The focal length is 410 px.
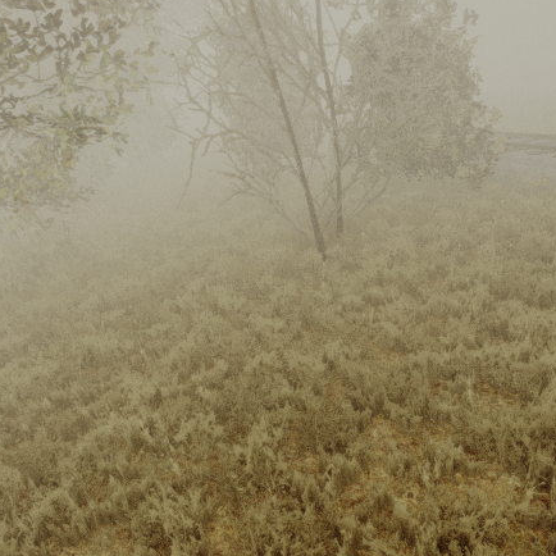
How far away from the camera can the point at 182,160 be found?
84.4ft

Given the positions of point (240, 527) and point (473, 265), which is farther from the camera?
point (473, 265)

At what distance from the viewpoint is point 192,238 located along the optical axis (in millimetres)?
11758

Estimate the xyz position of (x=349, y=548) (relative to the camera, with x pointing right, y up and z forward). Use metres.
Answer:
(0.57, -2.23, 3.64)

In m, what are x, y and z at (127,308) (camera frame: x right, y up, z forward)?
(-3.01, -0.58, 7.95)

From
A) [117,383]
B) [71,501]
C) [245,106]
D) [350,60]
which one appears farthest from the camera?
[245,106]

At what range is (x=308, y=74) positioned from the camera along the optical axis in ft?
24.9

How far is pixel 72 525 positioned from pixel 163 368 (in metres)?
2.33

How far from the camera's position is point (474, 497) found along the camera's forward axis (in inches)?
149

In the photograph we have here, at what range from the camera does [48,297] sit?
8.56m

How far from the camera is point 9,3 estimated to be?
5.58 m

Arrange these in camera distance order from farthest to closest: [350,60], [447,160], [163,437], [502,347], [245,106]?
[245,106] > [447,160] > [350,60] > [502,347] > [163,437]

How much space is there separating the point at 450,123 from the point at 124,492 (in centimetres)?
1123

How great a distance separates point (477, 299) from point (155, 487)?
5165mm

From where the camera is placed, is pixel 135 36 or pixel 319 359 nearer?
pixel 319 359

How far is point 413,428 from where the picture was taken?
4.97m

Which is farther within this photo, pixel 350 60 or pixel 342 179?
pixel 342 179

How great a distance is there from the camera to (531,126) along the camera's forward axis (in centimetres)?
1979

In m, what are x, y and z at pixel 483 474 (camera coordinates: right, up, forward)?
(1.99, -1.91, 4.37)

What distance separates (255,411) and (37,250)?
1038 cm

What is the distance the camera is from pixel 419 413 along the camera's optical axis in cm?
488

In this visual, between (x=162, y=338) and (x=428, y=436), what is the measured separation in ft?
14.1
